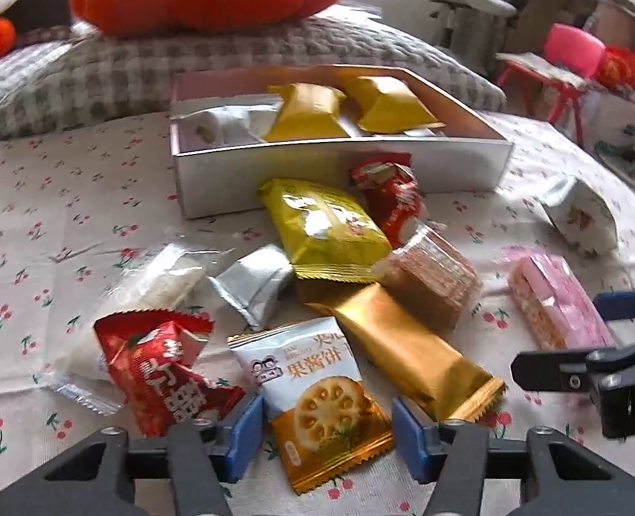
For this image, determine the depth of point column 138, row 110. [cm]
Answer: 38.3
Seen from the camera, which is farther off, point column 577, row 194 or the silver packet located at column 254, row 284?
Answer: point column 577, row 194
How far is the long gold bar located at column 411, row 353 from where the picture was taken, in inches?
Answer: 6.8
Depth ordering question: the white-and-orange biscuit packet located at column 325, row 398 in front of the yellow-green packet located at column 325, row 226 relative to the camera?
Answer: yes
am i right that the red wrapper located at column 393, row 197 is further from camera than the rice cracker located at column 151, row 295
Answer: yes
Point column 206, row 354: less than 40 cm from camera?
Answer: yes
